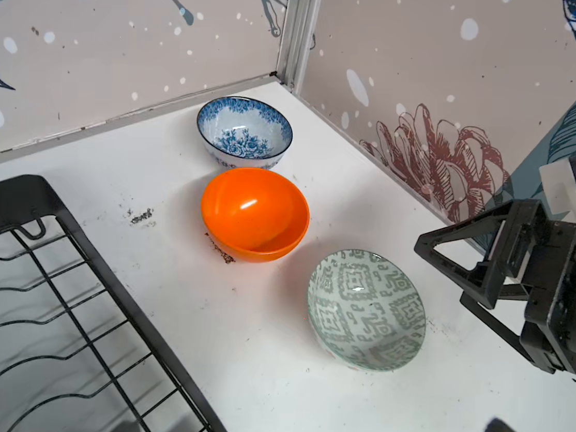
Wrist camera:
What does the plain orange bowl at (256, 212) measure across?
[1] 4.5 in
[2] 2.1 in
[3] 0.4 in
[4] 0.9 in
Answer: 1
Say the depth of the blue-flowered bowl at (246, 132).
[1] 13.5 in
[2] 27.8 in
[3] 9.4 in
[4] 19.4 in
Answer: 4
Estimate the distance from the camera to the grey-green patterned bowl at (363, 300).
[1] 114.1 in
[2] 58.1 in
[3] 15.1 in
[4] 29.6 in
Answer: 3
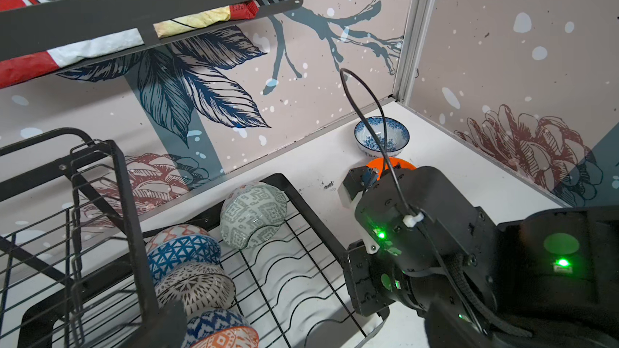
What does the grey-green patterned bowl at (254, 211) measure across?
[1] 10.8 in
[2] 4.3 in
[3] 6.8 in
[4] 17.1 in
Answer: 2
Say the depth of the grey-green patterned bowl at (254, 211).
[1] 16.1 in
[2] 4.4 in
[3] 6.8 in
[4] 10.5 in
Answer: 1
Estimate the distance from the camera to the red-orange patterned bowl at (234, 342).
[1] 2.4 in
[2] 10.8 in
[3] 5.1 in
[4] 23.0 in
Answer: 2
